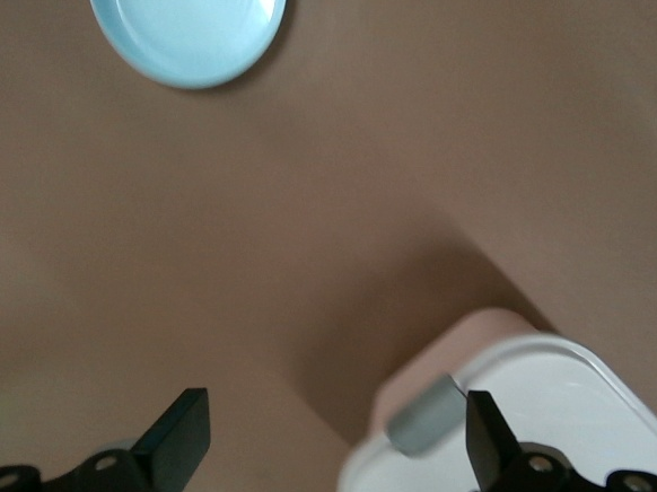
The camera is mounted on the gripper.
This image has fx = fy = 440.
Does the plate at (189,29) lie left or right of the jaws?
left
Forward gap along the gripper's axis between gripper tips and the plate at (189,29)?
26.9 cm
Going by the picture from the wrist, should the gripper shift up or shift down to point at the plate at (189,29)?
up
